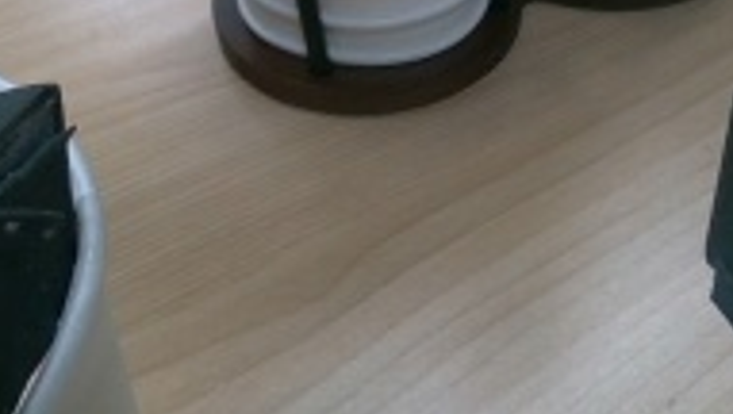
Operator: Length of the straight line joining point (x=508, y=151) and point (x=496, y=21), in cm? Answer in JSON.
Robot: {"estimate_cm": 4.8}
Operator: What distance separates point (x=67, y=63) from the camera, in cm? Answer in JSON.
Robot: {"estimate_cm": 28.2}
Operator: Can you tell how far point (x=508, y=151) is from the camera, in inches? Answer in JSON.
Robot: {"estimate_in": 9.8}
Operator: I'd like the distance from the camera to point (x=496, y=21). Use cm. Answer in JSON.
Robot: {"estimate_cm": 26.8}
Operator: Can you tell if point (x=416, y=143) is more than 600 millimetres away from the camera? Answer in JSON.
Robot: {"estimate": false}
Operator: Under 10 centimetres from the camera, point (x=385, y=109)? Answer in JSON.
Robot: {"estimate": false}
